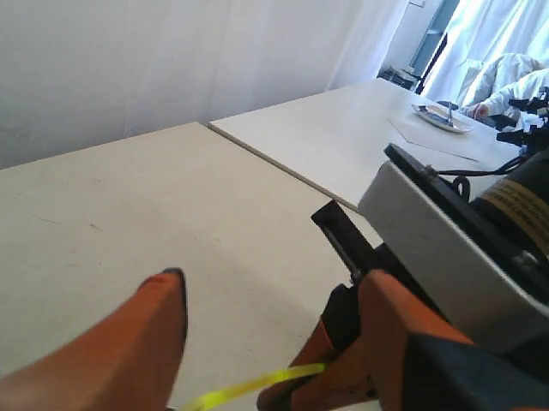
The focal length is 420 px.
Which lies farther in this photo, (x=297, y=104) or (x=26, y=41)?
(x=297, y=104)

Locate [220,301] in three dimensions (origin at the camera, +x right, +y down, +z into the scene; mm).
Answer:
(-70, 150, 548)

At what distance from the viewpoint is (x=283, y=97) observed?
1.454m

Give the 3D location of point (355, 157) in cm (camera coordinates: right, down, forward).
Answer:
(22.5, -8.0, 116.3)

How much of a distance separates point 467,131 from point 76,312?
5.799 ft

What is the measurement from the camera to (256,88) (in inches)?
50.75

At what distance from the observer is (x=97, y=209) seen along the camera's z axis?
2.076 ft

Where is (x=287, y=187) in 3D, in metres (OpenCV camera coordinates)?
(0.030, 0.002, 0.892)

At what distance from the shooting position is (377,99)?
189.8cm

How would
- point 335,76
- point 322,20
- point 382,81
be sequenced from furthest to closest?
1. point 382,81
2. point 335,76
3. point 322,20

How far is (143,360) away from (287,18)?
4.132 ft

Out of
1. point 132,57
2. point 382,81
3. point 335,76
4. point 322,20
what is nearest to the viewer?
point 132,57

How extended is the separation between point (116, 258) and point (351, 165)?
0.697 m

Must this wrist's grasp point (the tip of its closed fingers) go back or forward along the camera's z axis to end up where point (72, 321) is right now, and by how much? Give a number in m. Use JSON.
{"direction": "forward", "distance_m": 0.338}

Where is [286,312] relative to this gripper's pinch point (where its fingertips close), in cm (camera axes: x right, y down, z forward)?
(1.6, 13.8, 44.8)

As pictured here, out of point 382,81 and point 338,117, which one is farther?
point 382,81

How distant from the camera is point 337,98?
1.682 m

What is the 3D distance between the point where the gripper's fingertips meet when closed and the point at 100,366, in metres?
0.059

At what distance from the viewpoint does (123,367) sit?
74mm

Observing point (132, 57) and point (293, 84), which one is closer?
point (132, 57)

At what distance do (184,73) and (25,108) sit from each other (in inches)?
14.41

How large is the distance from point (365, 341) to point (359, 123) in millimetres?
1413

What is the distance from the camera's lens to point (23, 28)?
653 millimetres

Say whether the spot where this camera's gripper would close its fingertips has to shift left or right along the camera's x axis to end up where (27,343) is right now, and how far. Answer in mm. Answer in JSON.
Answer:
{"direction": "left", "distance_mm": 244}

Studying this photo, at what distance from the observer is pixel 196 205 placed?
72.2 cm

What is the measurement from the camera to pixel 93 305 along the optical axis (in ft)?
1.587

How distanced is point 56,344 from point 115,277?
0.112 m
